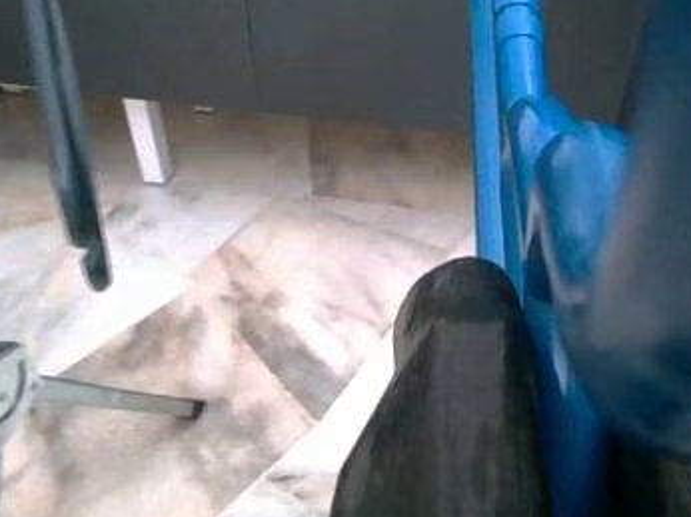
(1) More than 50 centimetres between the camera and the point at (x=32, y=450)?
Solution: yes
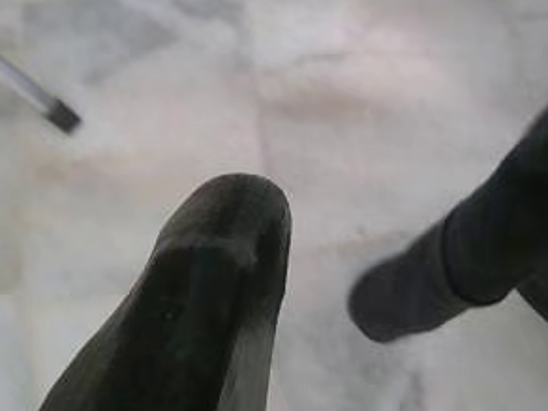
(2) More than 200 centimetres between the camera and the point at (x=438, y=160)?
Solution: no
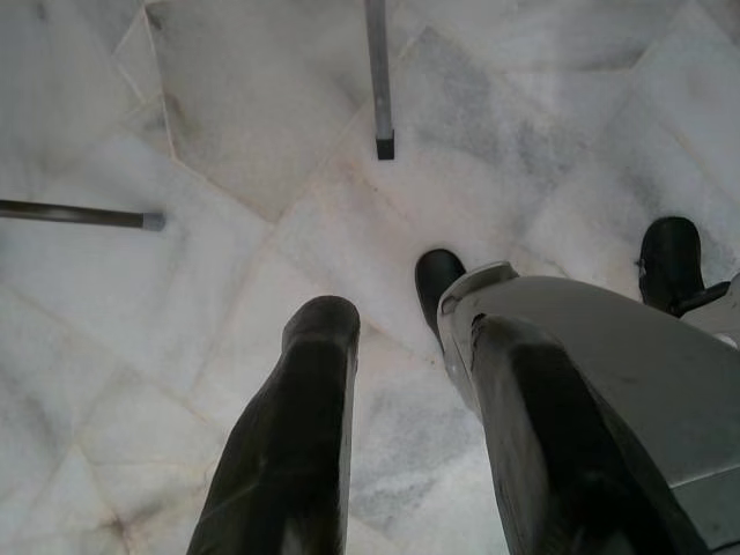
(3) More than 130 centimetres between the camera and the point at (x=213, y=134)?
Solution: no
